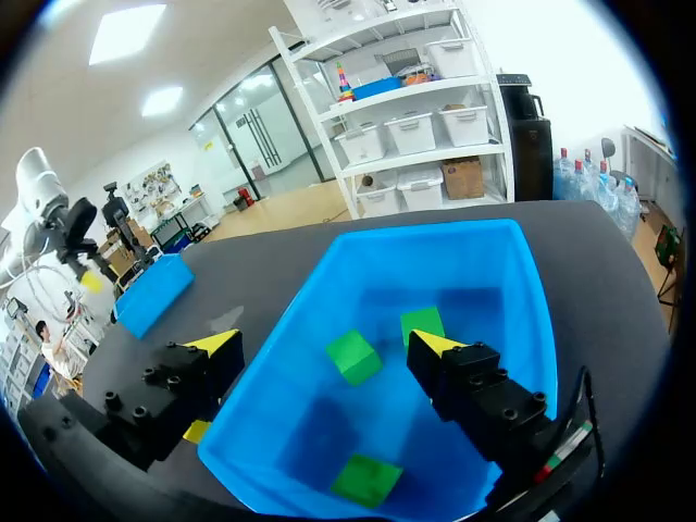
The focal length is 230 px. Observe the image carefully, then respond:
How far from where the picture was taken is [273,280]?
1.156 feet

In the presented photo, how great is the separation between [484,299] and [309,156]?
3500 mm

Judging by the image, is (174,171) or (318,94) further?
(174,171)

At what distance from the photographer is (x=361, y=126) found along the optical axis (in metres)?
1.541

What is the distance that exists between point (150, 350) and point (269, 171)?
382.3cm

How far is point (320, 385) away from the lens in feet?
0.570

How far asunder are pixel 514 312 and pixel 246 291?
1.177 ft

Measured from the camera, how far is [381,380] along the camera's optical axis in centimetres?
16.3

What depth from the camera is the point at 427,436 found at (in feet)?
0.362

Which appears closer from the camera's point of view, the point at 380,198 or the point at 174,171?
the point at 380,198

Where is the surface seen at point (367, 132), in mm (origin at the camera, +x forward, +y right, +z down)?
(1240, 201, -732)

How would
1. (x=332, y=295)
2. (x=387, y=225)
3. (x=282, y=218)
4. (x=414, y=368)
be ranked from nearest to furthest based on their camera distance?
(x=414, y=368) < (x=332, y=295) < (x=387, y=225) < (x=282, y=218)

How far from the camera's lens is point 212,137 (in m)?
3.568

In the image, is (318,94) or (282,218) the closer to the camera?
(318,94)

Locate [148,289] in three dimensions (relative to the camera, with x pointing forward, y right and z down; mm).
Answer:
(380, -406, 80)

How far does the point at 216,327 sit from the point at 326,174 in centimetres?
336.4

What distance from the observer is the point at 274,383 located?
139 mm

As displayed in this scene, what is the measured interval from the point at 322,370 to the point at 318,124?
1460 millimetres

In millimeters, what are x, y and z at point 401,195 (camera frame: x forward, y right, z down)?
(1499, 468, -400)

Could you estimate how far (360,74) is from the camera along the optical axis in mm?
1290

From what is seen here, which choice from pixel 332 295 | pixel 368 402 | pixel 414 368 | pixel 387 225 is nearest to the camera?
pixel 414 368

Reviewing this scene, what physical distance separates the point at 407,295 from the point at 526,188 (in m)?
1.453

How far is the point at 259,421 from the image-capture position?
0.119 meters
